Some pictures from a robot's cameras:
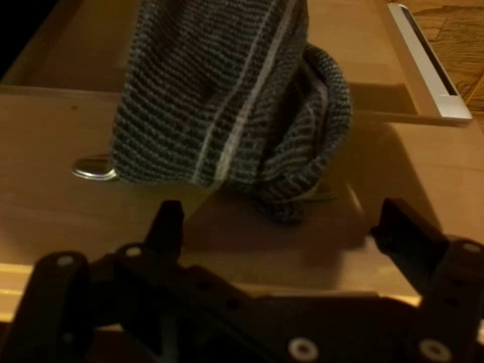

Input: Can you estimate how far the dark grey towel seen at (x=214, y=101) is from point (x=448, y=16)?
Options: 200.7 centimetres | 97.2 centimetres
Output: 97.2 centimetres
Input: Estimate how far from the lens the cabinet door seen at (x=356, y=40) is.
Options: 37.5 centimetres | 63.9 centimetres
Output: 37.5 centimetres
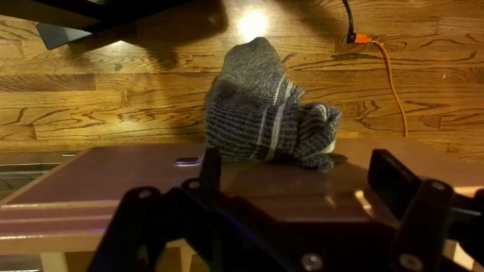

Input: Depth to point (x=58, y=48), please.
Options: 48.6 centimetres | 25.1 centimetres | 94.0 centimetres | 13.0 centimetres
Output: 94.0 centimetres
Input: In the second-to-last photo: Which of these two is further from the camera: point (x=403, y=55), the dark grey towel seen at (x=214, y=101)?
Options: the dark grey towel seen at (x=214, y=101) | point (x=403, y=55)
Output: point (x=403, y=55)
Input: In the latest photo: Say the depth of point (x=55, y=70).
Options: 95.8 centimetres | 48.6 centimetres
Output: 95.8 centimetres
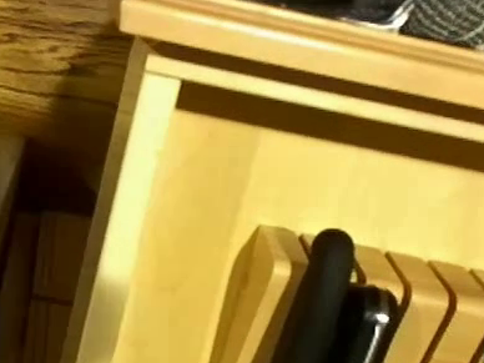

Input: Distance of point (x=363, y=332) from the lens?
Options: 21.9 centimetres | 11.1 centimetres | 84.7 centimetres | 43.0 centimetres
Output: 43.0 centimetres
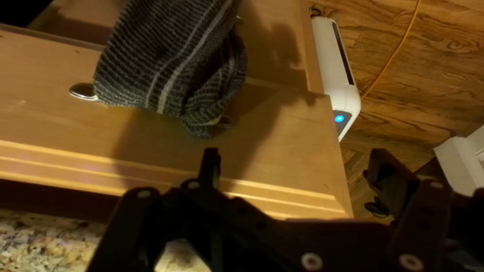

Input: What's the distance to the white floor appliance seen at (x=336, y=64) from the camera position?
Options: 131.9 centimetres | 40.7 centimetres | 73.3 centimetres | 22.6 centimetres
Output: 73.3 centimetres
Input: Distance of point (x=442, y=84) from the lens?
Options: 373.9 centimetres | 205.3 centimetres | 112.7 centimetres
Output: 112.7 centimetres
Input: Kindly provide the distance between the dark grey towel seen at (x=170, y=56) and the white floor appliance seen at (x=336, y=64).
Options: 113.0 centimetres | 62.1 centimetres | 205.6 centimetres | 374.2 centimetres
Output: 62.1 centimetres
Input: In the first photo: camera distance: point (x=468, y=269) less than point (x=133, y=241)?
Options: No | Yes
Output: Yes
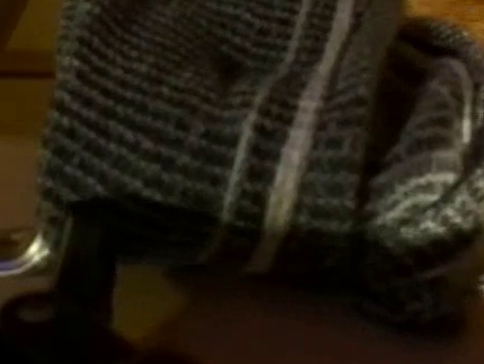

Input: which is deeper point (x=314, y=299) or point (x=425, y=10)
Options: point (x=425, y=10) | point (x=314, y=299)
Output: point (x=425, y=10)
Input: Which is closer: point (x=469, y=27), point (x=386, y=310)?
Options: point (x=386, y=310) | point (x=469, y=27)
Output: point (x=386, y=310)
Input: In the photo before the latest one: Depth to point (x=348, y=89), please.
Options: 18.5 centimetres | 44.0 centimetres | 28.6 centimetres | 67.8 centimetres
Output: 67.8 centimetres
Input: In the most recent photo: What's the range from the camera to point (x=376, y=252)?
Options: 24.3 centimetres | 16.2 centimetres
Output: 16.2 centimetres
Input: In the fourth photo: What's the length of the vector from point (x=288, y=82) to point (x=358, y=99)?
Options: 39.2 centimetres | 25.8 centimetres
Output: 39.2 centimetres
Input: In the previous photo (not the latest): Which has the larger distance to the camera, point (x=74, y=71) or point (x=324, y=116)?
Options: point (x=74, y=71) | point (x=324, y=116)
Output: point (x=324, y=116)
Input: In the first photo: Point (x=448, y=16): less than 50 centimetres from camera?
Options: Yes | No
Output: No
